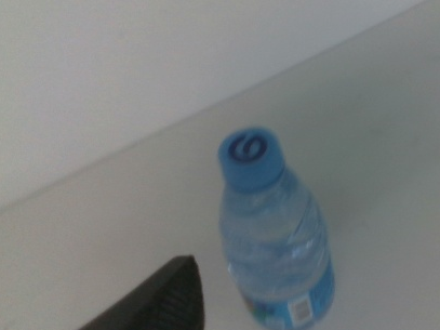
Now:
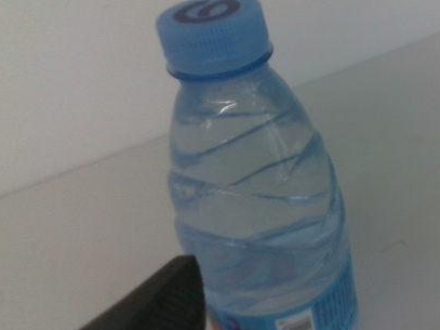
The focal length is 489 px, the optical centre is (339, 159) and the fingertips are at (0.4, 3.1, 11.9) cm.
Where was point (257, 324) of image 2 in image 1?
[276, 304]
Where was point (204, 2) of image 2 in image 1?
[244, 137]
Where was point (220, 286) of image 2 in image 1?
[254, 287]
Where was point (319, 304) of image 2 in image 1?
[312, 290]
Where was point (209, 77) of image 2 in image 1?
[253, 189]
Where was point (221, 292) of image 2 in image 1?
[256, 292]
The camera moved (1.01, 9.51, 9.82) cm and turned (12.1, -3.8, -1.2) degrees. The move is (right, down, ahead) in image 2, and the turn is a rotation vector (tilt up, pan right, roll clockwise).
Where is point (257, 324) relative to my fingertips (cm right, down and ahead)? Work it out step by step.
In image 1: (276, 304)
Lens distortion: small
Corrected for the turn = (276, 304) rotated by (-12.1, 3.8, 1.2) degrees = (300, 423)
Shift in y = 423 − 324 = 99 px
Pixels from centre = 423 − 159 = 264 px
Depth = (focal length × move down − pixels from centre × move ahead) ÷ shift = (489 × 9.51 − 264 × 9.82) ÷ 99 = (4650.39 − 2592.48) ÷ 99 = 2057.91 ÷ 99 = 20.8 cm
Right of the camera = (x − centre x) × depth ÷ focal length = (257 − 339) × 20.8 ÷ 489 = -3.5 cm
Down from the camera = (y − centre y) × depth ÷ focal length = (324 − 159) × 20.8 ÷ 489 = 7.0 cm
From the fingertips = (right, down, depth) − fingertips = (-3.5, 7.0, 20.8) − (0.4, 3.1, 11.9) = (-3.9, 3.9, 8.9) cm
Would closing now pinch that exact spot? no
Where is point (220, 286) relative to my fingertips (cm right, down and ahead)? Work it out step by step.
In image 1: (254, 287)
Lens distortion: small
Corrected for the turn = (254, 287) rotated by (-12.1, 3.8, 1.2) degrees = (278, 402)
Shift in y = 402 − 286 = 116 px
Pixels from centre = 402 − 159 = 243 px
Depth = (focal length × move down − pixels from centre × move ahead) ÷ shift = (489 × 9.51 − 243 × 9.82) ÷ 116 = (4650.39 − 2386.26) ÷ 116 = 2264.13 ÷ 116 = 19.5 cm
Right of the camera = (x − centre x) × depth ÷ focal length = (220 − 339) × 19.5 ÷ 489 = -4.7 cm
Down from the camera = (y − centre y) × depth ÷ focal length = (286 − 159) × 19.5 ÷ 489 = 5.1 cm
From the fingertips = (right, down, depth) − fingertips = (-4.7, 5.1, 19.5) − (0.4, 3.1, 11.9) = (-5.1, 2.0, 7.6) cm
Would closing now pinch that exact spot? no
